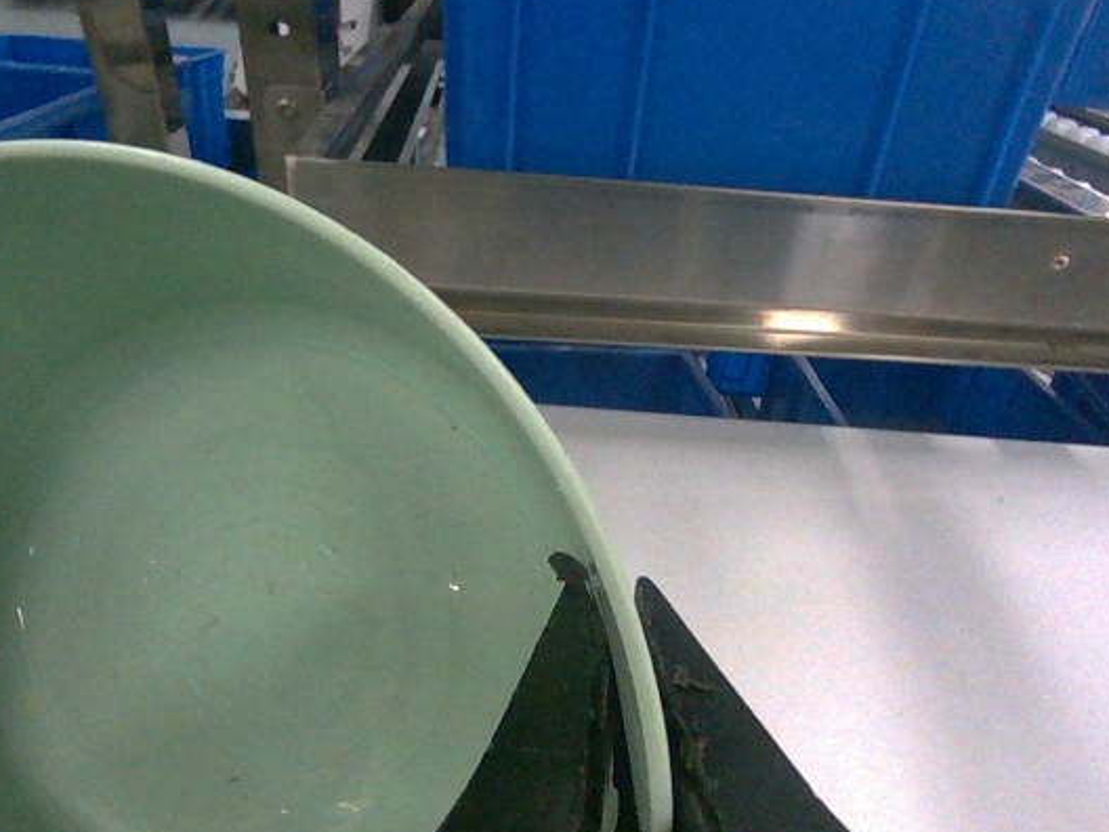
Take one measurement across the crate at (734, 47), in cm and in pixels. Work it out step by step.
Real size ≈ 32.6 cm
Opposite edges: (448, 47), (1074, 47)
Size in the image = 1074 - 448 = 626 px
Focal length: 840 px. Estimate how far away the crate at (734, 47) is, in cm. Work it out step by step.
Depth = focal length × real size / size in the image = 840 × 32.6 / 626 = 43.7 cm
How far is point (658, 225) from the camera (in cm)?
47.2
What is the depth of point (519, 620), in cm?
10.1
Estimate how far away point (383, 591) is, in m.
0.114
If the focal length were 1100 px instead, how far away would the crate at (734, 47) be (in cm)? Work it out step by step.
Depth = focal length × real size / size in the image = 1100 × 32.6 / 626 = 57.3 cm
